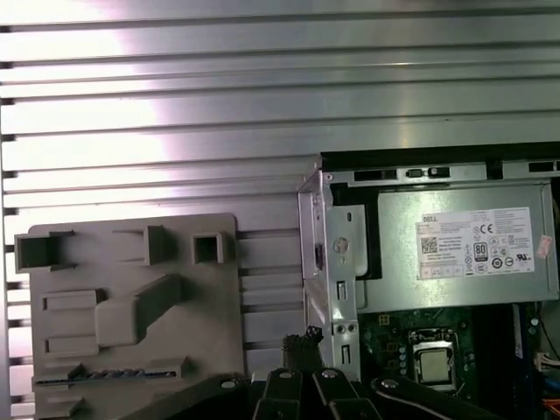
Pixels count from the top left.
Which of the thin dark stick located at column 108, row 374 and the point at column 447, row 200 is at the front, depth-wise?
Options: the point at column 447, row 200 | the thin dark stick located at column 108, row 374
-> the point at column 447, row 200
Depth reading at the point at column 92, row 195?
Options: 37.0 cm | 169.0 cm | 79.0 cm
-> 37.0 cm
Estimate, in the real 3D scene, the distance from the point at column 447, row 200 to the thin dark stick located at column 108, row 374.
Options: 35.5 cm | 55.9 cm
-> 35.5 cm
